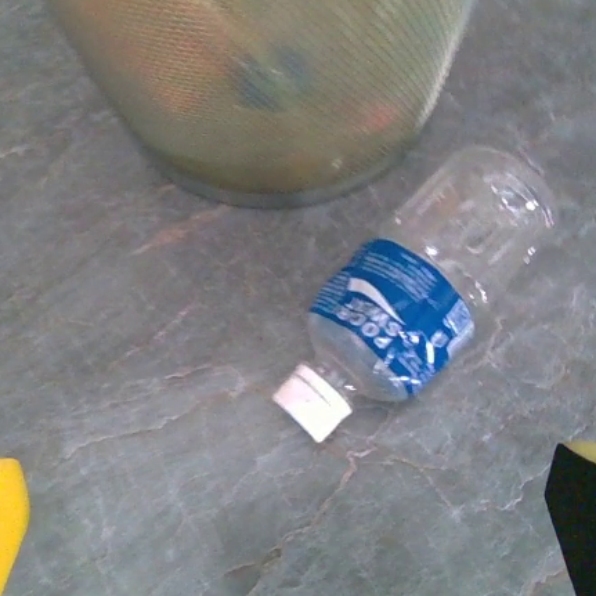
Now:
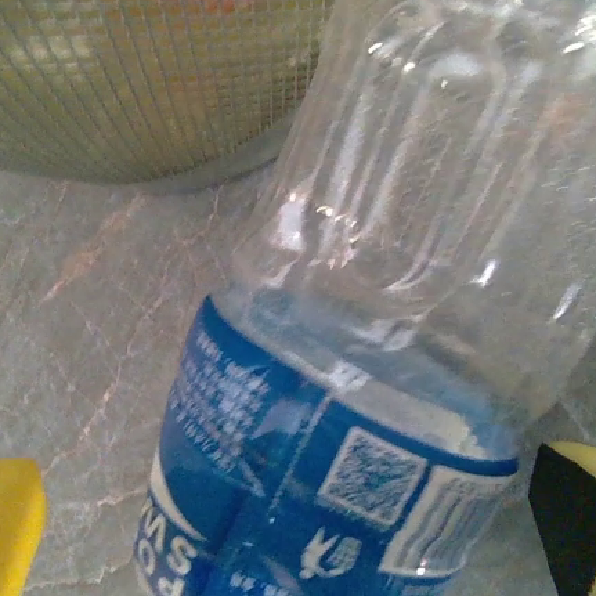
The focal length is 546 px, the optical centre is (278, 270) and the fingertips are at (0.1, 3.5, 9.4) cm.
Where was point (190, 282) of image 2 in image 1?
[256, 254]
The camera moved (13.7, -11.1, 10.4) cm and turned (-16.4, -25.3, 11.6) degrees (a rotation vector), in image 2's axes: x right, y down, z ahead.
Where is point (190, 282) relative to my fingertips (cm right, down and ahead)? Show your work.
Same point in image 1: (256, 254)
Lens distortion: small
Without the rotation = (256, 254) rotated by (16.4, 25.3, -11.6) degrees = (494, 60)
Disparity in x = 494 - 190 = 304 px
Pixels from centre = 494 - 278 = 216 px
Depth = (focal length * move right - pixels from centre * move ahead) / disparity = (546 * 13.7 - 216 * 10.4) / 304 = (7480.2 - 2246.4) / 304 = 5233.8 / 304 = 17.2 cm
Right of the camera = (x - centre x) * depth / focal length = (190 - 278) * 17.2 / 546 = -2.8 cm
Down from the camera = (y - centre y) * depth / focal length = (282 - 270) * 17.2 / 546 = 0.4 cm
Offset = (right, down, depth) - fingertips = (-2.8, 0.4, 17.2) - (0.1, 3.5, 9.4) = (-2.9, -3.1, 7.8) cm
Would closing now pinch that exact spot? no
